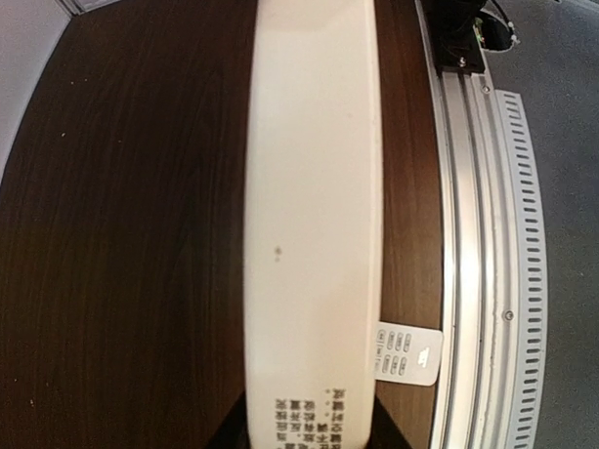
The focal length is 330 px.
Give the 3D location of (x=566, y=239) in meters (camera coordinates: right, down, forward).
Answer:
(0.307, 0.015, 0.293)

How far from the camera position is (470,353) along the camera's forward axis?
0.926 ft

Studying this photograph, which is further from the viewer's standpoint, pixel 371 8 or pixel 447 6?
pixel 447 6

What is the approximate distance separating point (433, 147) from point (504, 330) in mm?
213

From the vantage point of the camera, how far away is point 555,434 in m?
0.239

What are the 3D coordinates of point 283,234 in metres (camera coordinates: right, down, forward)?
(-0.003, 0.002, 0.066)

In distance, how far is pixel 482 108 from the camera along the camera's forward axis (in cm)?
34.6

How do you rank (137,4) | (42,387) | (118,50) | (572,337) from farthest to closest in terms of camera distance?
(137,4)
(118,50)
(42,387)
(572,337)

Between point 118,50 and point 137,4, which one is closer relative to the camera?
point 118,50

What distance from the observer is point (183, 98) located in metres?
0.400

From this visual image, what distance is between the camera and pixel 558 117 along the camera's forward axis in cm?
33.0

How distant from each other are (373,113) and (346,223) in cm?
2.4

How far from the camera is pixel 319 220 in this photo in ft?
0.215

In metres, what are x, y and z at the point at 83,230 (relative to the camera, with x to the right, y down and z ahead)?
(-0.285, 0.006, 0.371)

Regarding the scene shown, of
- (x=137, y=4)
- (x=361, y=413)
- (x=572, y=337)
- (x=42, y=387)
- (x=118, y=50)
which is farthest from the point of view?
(x=137, y=4)

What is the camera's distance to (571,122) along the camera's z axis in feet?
1.069

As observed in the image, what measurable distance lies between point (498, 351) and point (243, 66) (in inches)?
17.95

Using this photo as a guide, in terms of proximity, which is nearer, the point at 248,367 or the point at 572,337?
the point at 248,367

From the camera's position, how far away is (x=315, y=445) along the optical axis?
0.064 m

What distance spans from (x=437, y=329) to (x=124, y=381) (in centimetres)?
35.0

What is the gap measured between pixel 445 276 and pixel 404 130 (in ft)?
0.551

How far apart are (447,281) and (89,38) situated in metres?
0.720

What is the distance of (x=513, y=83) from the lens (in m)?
0.350
